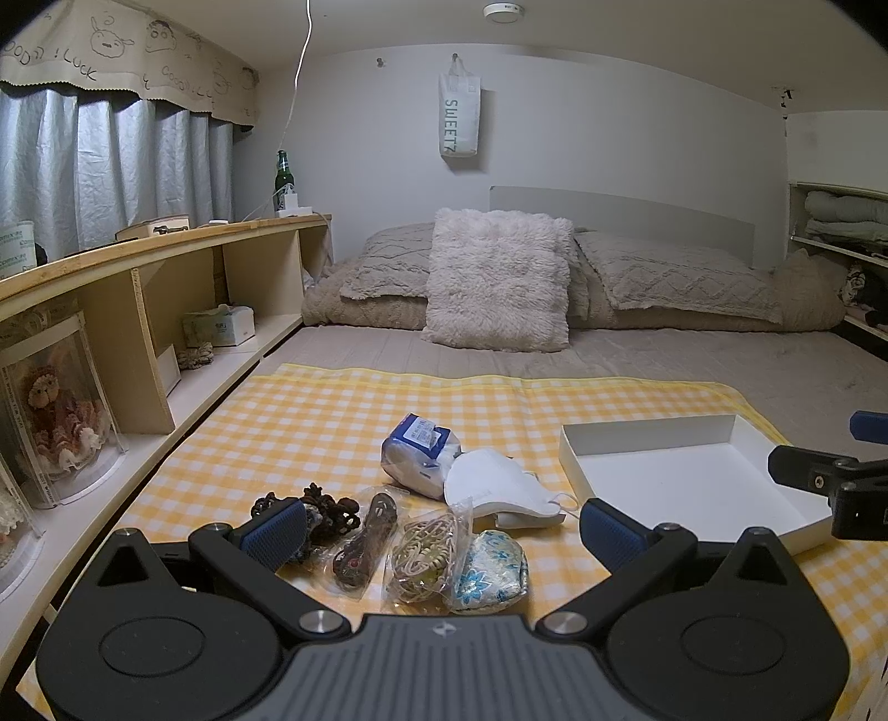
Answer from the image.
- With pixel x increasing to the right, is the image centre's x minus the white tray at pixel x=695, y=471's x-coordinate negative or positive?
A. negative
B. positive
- A.
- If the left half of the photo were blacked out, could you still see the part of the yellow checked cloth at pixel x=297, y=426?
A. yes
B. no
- B.
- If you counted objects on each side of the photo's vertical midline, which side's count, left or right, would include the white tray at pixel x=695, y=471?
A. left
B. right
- B.
